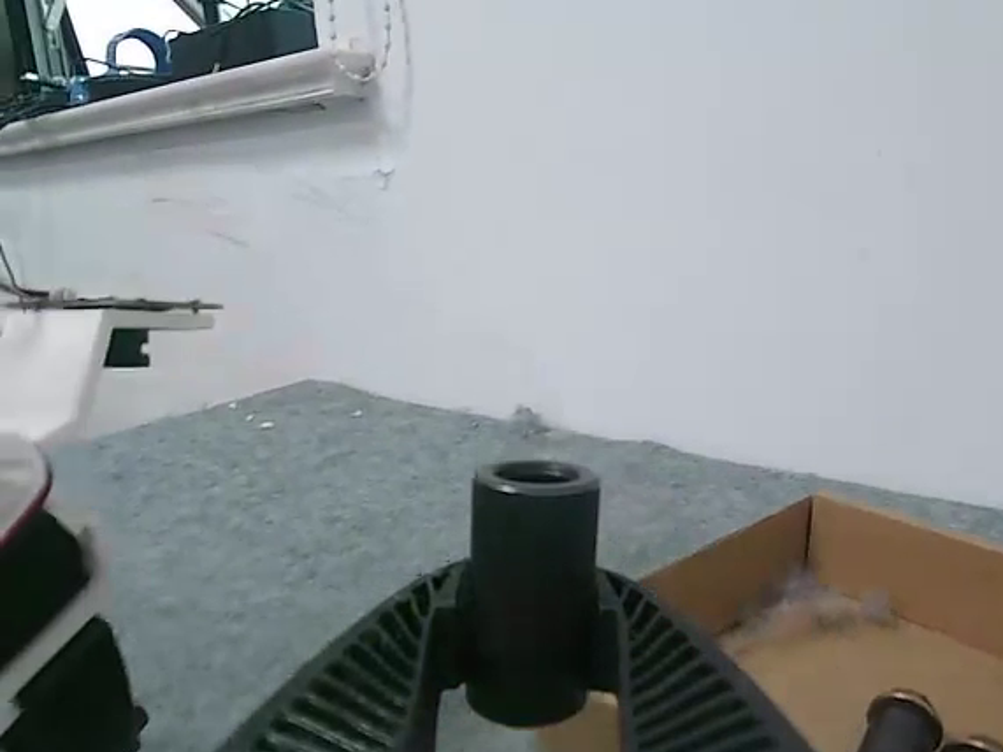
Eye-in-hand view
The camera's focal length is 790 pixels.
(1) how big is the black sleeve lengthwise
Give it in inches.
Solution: I'd say 1.6 in.
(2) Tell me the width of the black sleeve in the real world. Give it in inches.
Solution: Best guess: 0.7 in.
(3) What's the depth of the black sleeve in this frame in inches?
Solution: Close to 4.4 in.
